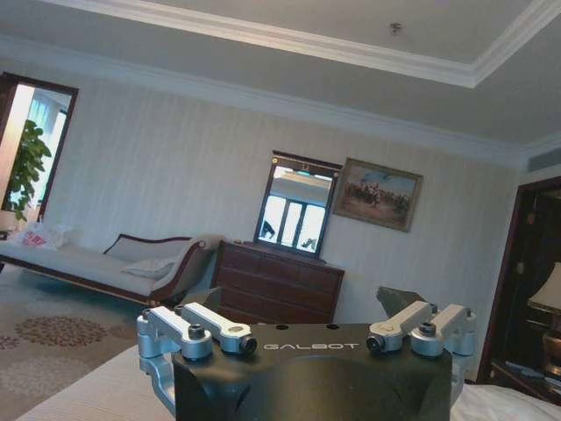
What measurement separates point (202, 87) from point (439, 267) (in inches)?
124.48

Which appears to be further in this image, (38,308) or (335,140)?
(335,140)

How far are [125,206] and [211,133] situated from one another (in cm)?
123.1

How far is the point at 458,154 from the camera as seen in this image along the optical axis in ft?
11.745

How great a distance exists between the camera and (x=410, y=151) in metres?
3.613

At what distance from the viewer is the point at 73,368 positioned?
206.3cm

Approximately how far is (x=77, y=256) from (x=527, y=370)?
3.648m

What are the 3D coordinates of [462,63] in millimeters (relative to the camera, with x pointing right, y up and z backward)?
(1370, 1140, -2593)

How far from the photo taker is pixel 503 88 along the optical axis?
8.384ft

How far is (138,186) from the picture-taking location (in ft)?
12.387

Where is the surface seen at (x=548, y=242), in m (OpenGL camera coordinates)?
(2.481, -0.262, -3.179)

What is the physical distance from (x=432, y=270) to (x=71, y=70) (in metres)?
4.538

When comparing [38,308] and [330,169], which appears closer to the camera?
[38,308]

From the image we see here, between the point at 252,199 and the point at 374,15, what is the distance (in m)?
2.046

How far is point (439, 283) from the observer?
11.514 ft

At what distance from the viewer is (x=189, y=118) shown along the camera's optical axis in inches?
149.09

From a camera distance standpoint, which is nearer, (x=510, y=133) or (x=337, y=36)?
(x=337, y=36)

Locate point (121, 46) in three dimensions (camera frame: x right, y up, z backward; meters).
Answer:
(-1.606, 1.682, -3.449)

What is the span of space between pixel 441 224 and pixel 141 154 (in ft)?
10.789

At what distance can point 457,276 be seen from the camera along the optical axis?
350.3cm

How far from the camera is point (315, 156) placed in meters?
3.672
